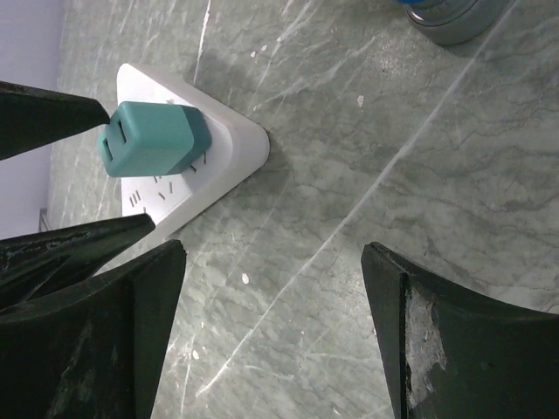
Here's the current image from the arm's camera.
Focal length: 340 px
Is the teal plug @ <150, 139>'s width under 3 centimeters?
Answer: no
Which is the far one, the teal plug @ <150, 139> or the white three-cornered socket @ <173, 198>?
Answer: the white three-cornered socket
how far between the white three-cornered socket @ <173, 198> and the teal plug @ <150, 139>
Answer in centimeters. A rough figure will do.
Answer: 7 centimeters
